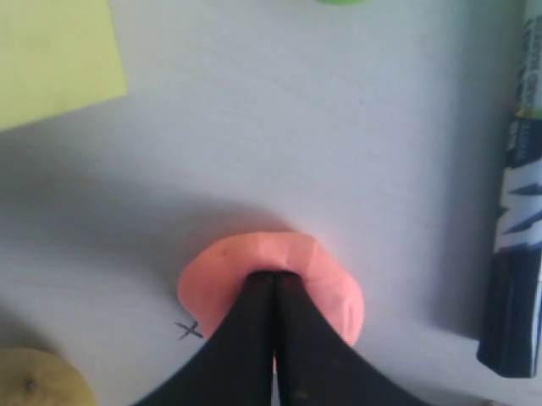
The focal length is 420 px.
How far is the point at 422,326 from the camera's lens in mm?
135

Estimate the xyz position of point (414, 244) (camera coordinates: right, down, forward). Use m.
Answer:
(0.043, 0.017, 0.125)

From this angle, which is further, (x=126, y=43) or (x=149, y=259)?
(x=149, y=259)

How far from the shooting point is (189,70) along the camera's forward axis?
11.0 centimetres

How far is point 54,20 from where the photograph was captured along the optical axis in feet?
0.278

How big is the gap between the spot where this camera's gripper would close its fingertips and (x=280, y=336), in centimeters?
3.5

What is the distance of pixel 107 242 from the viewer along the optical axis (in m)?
0.131

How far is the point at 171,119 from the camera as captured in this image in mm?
115

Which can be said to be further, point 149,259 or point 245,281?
point 149,259

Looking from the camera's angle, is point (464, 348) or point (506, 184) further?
point (464, 348)

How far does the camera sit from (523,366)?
0.391ft

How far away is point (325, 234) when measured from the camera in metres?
0.126

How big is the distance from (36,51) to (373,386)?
3.22 inches

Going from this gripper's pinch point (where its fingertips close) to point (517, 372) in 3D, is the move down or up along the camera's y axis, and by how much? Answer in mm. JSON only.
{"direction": "down", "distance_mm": 20}

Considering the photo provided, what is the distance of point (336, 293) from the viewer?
0.116 meters

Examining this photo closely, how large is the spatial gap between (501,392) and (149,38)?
0.158 metres

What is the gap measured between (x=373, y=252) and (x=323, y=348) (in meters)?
0.056

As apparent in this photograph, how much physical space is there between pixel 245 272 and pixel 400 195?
49mm

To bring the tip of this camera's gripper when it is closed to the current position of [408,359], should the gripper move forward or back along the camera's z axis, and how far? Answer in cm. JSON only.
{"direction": "forward", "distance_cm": 2.0}

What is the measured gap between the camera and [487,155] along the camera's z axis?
0.375 ft

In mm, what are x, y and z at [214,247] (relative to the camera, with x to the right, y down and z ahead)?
(-16, 18, 123)

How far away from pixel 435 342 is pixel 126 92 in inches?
4.83

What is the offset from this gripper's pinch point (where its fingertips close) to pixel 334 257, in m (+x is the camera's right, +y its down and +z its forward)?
(0.018, -0.012, 0.008)

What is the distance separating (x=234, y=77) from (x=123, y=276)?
0.073m

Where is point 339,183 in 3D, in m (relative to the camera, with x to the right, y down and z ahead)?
(0.020, -0.001, 0.119)
